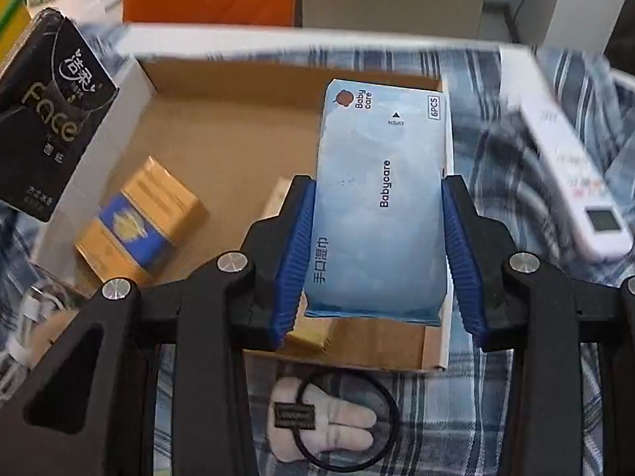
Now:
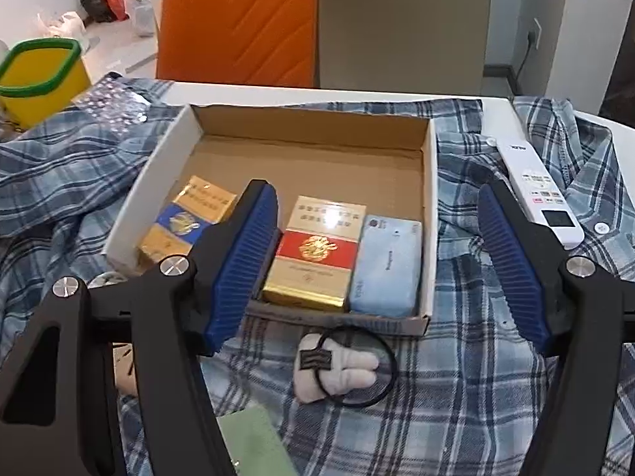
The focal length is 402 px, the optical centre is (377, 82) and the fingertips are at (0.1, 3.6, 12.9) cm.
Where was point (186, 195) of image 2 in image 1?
[136, 184]
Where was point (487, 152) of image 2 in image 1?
[509, 119]
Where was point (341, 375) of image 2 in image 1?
[327, 432]
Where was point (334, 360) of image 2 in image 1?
[319, 417]
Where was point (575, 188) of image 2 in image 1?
[616, 172]
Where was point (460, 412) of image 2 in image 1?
[476, 471]
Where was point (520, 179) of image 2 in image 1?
[555, 162]
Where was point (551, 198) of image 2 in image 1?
[592, 189]
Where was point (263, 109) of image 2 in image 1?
[226, 62]
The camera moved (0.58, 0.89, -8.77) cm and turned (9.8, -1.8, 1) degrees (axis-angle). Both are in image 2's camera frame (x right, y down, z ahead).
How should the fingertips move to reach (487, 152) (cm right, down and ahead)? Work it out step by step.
In image 1: (509, 119)
Lens distortion: small
With the camera's turn undone = (509, 119) rotated by (-9.8, 1.8, -1) degrees = (529, 188)
Parallax in x = 529 − 487 = 42 px
Pixels from centre = 529 − 377 = 152 px
Depth = (focal length × move right − pixels from centre × move ahead) ÷ parallax = (402 × 0.58 − 152 × (-8.77)) ÷ 42 = (233.16 − (-1333.04)) ÷ 42 = 1566.2 ÷ 42 = 37.3 cm
Right of the camera ≈ 10.7 cm
Down from the camera ≈ 6.7 cm
Offset = (right, down, depth) − fingertips = (10.7, 6.7, 37.3) − (0.1, 3.6, 12.9) = (10.6, 3.1, 24.4) cm
Is that point where the fingertips would close? no
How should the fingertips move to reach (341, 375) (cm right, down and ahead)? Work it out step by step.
In image 1: (327, 432)
Lens distortion: too large to triangulate
Estimated depth ≈ 18.5 cm
Right of the camera ≈ -2.1 cm
Down from the camera ≈ 16.9 cm
Offset = (right, down, depth) − fingertips = (-2.1, 16.9, 18.5) − (0.1, 3.6, 12.9) = (-2.2, 13.3, 5.6) cm
Is that point where the fingertips would close? no
